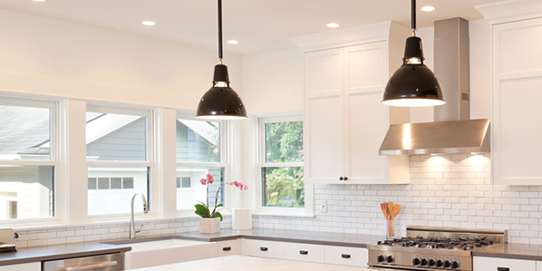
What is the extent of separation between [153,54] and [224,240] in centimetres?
187

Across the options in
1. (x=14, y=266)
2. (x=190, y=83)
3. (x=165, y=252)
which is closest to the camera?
(x=14, y=266)

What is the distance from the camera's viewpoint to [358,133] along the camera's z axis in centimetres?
547

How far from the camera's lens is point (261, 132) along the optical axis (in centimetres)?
680

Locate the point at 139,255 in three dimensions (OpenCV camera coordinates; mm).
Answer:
(-1043, 949, 4972)

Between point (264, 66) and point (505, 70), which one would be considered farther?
point (264, 66)

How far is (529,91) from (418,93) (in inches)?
86.0

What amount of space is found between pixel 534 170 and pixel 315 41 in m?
2.28

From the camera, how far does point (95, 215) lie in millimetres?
5534

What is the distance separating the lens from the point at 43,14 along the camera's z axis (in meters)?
5.08

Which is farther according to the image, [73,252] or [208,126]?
[208,126]

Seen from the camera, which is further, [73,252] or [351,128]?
[351,128]

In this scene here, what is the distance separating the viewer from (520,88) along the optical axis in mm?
4579

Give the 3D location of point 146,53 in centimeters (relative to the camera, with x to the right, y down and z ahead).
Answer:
(-117, -77, 590)

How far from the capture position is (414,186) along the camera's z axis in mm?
5452

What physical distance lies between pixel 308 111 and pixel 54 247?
8.15 ft

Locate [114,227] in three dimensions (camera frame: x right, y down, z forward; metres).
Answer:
(-1.38, 0.82, 5.56)

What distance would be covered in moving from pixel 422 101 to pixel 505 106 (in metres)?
2.04

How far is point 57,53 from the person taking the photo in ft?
17.2

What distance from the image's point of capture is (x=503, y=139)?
4650 millimetres

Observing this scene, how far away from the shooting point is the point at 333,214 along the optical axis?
602 cm

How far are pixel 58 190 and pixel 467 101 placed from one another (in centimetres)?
346

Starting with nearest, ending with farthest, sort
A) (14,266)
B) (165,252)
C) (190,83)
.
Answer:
(14,266) → (165,252) → (190,83)
